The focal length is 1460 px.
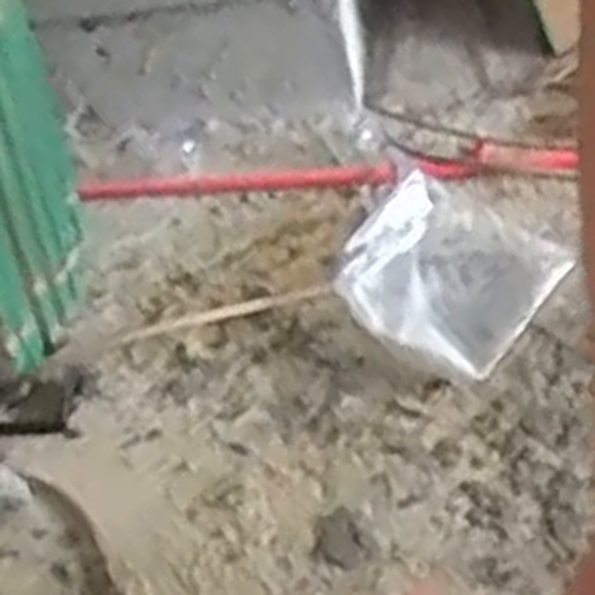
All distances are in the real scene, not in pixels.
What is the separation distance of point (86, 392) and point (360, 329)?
28.7cm

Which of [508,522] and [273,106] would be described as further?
[273,106]

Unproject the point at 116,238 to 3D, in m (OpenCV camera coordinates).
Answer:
(-0.207, -0.069, 1.731)

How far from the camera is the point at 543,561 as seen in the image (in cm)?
128.8

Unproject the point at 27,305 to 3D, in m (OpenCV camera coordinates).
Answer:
(-0.274, 0.008, 1.545)

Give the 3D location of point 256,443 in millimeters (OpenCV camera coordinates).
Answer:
(-38, 142, 1444)

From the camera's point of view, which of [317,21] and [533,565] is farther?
[317,21]

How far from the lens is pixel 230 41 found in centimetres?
171.9

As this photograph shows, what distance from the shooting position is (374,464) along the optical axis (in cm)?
139.7

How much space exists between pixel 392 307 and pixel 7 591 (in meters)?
0.463

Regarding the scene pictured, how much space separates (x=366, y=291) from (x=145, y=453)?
27.7 centimetres

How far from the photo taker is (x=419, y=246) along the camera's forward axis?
62.50 inches

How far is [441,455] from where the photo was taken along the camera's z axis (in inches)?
54.83

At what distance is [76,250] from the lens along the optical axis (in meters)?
1.624

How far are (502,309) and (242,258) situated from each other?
1.033 ft

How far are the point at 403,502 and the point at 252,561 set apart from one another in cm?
14.6

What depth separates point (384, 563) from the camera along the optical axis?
1314mm

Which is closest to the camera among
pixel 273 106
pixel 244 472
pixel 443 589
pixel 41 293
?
pixel 443 589

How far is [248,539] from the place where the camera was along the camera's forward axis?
4.441ft

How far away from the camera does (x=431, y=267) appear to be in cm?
157.5

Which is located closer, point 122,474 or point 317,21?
point 122,474

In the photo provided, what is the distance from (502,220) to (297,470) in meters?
0.400

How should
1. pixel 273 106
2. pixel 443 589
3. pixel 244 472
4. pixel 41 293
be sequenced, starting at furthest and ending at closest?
pixel 273 106, pixel 41 293, pixel 244 472, pixel 443 589
